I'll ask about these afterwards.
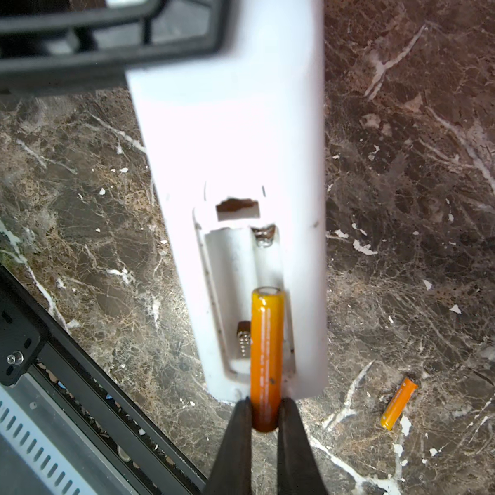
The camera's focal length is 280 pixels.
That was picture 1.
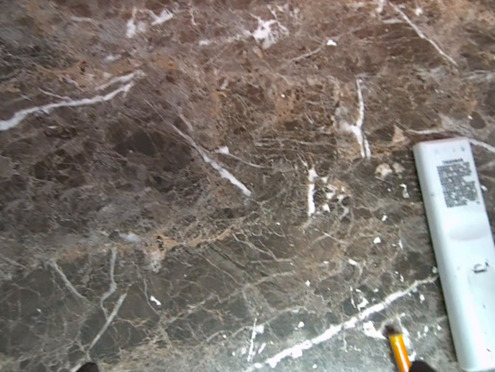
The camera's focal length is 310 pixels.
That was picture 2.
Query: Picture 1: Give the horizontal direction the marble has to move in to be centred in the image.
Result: left
